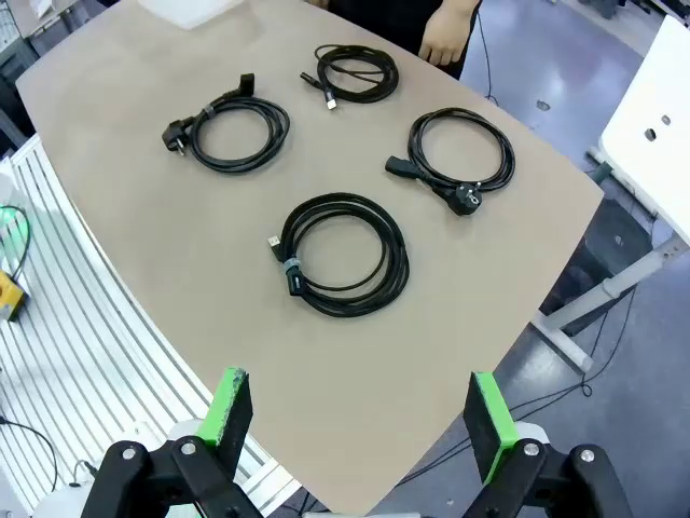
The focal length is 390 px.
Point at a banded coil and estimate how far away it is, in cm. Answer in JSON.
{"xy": [343, 254], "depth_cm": 47.9}
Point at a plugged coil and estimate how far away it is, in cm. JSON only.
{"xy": [463, 157], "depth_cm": 53.5}
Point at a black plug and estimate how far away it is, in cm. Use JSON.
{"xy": [175, 135], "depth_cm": 51.4}
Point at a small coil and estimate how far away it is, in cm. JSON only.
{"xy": [350, 72], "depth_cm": 58.9}
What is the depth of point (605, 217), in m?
1.04
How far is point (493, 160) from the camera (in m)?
0.54
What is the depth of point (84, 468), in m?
0.49
